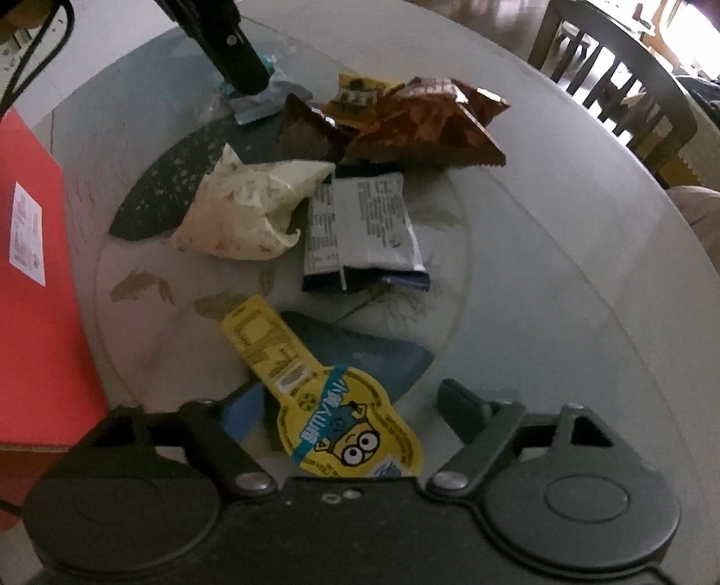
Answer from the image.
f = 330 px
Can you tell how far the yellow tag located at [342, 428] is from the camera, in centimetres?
Roughly 13.0 cm.
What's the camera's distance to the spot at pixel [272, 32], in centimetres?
Close to 26.2 cm.
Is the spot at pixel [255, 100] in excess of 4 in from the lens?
Yes
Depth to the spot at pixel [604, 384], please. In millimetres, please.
The depth is 153 mm.
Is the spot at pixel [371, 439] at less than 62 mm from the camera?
No
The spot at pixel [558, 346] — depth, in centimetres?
I'd estimate 16.2 cm.
